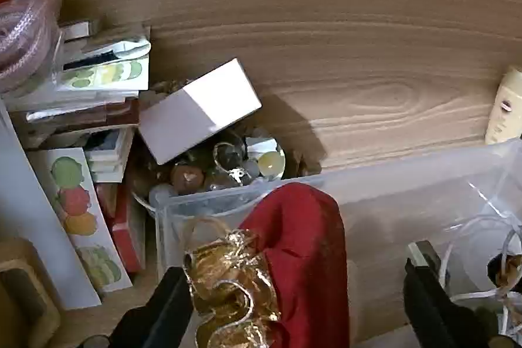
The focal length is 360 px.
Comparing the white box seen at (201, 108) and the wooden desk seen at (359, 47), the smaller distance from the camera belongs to the white box.
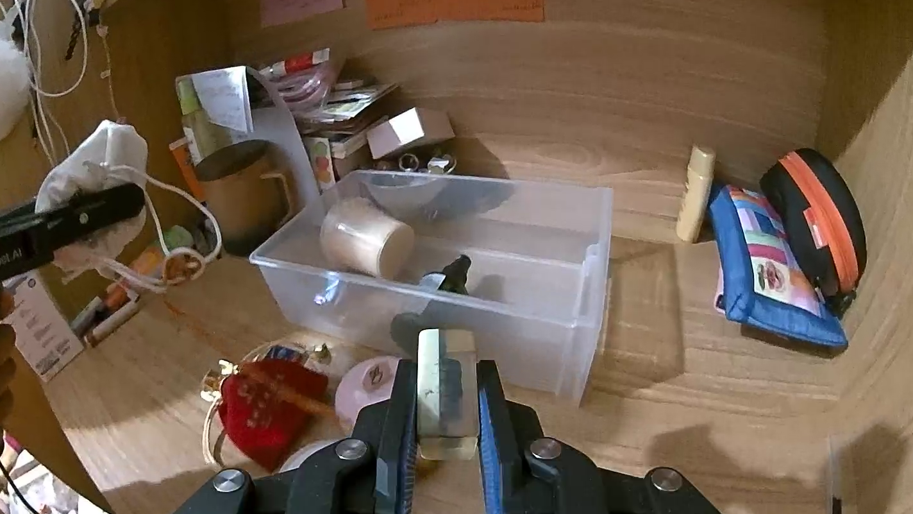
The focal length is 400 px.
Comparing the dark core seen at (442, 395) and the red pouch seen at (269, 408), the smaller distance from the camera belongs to the dark core.
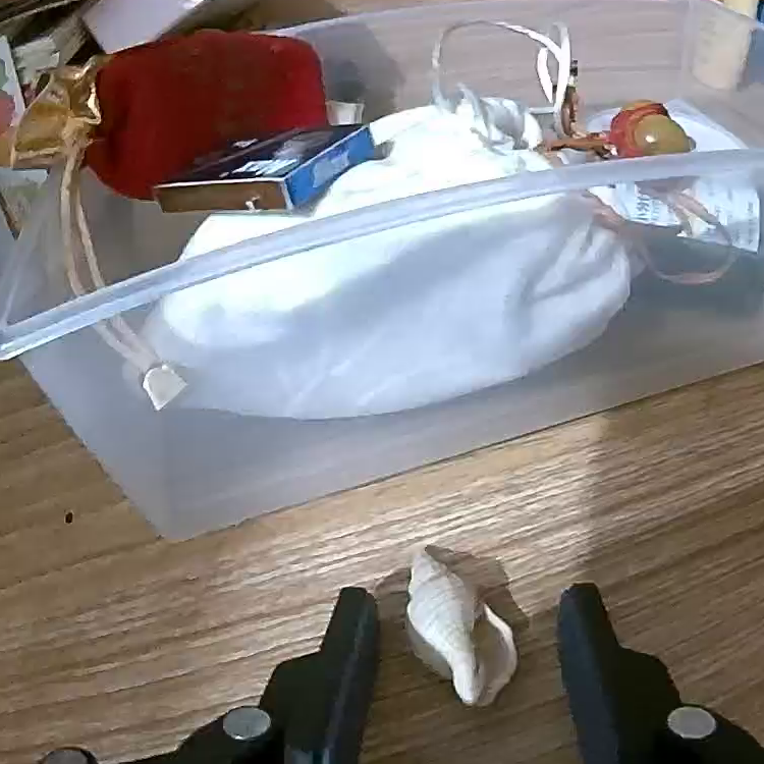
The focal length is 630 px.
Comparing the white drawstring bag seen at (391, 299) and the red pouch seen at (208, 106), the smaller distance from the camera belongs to the white drawstring bag.
